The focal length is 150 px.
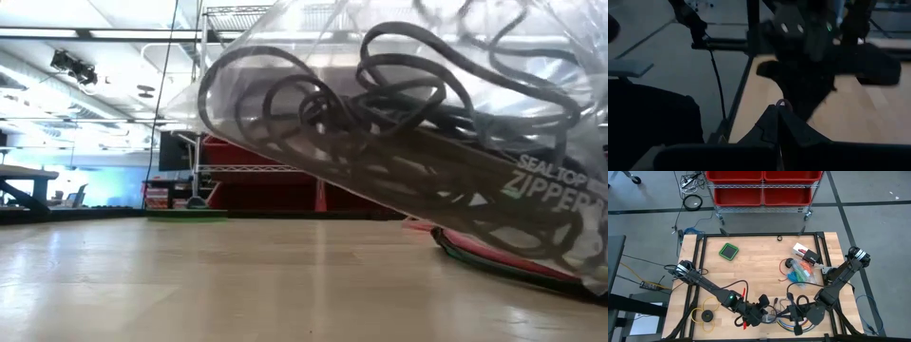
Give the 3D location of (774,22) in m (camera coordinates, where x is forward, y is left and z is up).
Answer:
(0.150, -0.013, 0.062)

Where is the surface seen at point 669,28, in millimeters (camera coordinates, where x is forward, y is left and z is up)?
(2518, 1508, 948)

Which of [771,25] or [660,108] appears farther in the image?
[660,108]

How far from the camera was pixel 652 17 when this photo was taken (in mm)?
2872

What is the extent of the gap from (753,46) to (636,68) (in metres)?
0.63

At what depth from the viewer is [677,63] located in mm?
1802

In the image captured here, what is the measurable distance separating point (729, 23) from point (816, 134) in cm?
281.3

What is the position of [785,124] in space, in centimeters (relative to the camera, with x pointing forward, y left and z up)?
(7.3, -1.2, -1.9)

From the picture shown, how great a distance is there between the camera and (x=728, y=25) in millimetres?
2565

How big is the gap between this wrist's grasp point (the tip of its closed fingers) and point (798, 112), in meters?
0.09

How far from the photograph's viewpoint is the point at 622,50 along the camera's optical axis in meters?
2.02

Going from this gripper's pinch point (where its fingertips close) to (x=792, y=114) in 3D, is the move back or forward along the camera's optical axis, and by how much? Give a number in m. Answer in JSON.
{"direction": "back", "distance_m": 0.024}

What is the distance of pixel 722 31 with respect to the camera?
2393 millimetres

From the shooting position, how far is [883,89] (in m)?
0.47

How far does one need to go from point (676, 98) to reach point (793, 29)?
0.53 metres

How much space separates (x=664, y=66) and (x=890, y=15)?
3621mm

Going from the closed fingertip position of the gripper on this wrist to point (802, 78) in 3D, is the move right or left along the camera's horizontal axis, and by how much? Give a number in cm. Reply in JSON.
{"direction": "right", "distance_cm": 3.8}

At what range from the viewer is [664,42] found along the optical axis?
218.4cm

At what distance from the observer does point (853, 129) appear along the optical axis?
1.231 ft

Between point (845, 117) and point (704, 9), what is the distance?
3.49 m

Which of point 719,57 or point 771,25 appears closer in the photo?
point 771,25

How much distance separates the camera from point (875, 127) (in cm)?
37.8

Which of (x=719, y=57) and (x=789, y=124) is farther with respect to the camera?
(x=719, y=57)

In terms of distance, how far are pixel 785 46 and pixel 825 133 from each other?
0.29 m

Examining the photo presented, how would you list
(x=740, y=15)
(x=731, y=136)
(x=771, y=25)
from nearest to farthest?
(x=771, y=25) → (x=731, y=136) → (x=740, y=15)

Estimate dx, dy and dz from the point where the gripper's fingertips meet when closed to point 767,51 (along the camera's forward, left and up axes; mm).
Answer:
(60, 3, 56)

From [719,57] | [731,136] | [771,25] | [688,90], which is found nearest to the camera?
[771,25]
